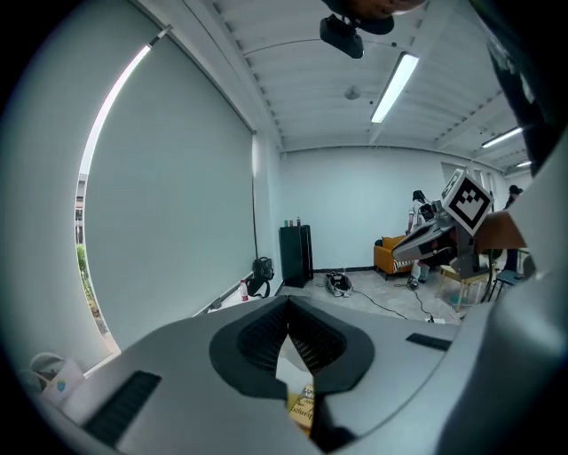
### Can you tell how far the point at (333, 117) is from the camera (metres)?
1.83

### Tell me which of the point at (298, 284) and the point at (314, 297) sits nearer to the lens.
point at (314, 297)

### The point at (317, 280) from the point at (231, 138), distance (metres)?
2.53

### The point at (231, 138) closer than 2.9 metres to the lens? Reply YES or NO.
YES.

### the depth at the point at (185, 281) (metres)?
0.71

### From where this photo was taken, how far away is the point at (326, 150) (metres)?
2.52

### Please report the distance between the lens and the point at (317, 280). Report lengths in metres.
2.34

